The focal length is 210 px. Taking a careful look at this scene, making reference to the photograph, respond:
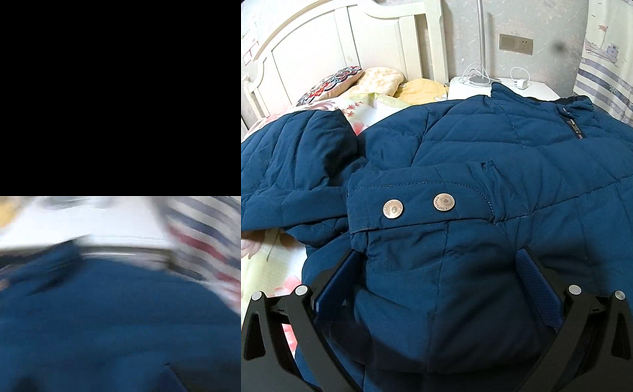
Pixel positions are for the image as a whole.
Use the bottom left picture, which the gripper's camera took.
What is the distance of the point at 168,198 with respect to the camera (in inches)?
34.56

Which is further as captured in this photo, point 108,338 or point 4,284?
point 4,284

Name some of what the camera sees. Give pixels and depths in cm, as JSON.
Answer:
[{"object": "jacket", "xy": [79, 323], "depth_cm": 17.9}]

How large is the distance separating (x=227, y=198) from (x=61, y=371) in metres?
0.64

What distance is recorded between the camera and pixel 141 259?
611 mm

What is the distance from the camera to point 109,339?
171 millimetres

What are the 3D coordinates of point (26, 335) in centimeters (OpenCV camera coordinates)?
(-8.2, 3.6, 16.5)

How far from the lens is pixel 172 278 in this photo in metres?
0.23

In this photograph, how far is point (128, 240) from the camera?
0.58m

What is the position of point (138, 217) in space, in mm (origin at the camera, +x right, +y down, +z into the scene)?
(72, -264, 686)

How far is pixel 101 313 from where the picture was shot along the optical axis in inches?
7.42

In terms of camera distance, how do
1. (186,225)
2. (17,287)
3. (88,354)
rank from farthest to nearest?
(186,225), (17,287), (88,354)

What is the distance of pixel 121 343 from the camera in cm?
16.8

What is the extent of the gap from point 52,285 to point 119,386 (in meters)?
0.12

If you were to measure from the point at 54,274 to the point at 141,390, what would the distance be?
0.14 metres

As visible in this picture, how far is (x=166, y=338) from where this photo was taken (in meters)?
0.17

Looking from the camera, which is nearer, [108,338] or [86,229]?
[108,338]

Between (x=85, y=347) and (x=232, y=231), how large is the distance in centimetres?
56.9
